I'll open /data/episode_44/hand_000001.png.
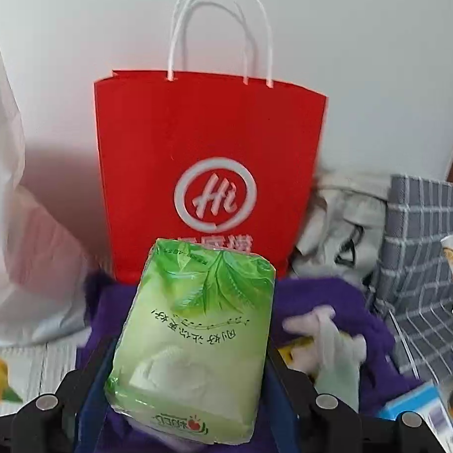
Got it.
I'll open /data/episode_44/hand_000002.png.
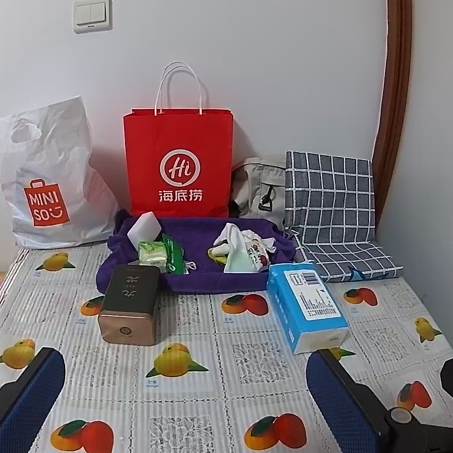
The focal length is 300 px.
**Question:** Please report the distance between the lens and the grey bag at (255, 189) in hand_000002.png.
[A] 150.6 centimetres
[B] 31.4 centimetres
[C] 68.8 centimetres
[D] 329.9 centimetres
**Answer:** C

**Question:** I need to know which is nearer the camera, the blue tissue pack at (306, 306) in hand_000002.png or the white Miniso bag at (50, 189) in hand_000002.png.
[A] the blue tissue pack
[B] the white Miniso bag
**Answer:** A

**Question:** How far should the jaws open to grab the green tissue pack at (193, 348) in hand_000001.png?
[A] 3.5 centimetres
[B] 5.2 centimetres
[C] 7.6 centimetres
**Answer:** B

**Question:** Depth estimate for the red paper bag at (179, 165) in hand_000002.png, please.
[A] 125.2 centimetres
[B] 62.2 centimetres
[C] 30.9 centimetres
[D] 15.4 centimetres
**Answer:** B

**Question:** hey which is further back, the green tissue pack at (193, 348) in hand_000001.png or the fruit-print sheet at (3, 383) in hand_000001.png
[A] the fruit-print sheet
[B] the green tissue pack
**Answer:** A

